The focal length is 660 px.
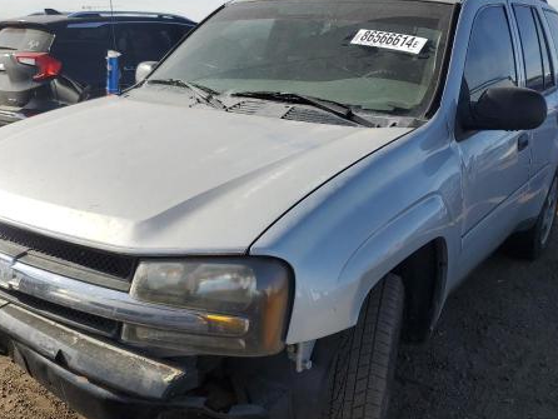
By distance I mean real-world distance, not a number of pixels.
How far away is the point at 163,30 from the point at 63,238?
6429 millimetres

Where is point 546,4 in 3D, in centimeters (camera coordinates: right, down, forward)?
(191, -147, 485)

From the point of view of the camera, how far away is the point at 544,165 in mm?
4428

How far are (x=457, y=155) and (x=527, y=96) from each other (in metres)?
0.36

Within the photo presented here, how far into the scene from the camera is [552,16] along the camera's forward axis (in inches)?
196

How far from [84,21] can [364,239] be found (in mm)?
5887

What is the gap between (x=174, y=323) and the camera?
186cm

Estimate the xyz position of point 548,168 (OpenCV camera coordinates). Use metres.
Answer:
(1.83, -0.28, 4.57)

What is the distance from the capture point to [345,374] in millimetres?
2257

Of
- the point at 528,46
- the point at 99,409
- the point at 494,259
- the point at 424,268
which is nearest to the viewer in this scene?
the point at 99,409

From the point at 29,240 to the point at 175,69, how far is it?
5.63ft

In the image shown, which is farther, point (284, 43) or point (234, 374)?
point (284, 43)

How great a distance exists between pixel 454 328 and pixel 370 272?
2.04 metres

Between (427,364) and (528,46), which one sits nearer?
(427,364)

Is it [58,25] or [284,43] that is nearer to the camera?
[284,43]

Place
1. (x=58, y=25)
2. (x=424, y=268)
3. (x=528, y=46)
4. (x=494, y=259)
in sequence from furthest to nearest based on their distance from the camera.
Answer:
(x=58, y=25), (x=494, y=259), (x=528, y=46), (x=424, y=268)

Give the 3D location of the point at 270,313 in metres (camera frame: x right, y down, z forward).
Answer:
(-0.02, 0.29, 1.81)

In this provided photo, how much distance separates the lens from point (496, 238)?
3727mm

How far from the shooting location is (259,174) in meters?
2.23

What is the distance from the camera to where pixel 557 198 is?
209 inches

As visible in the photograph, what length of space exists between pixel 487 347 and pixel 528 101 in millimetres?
1539

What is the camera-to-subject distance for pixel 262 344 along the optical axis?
72.1 inches

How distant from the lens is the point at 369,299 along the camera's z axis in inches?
92.3
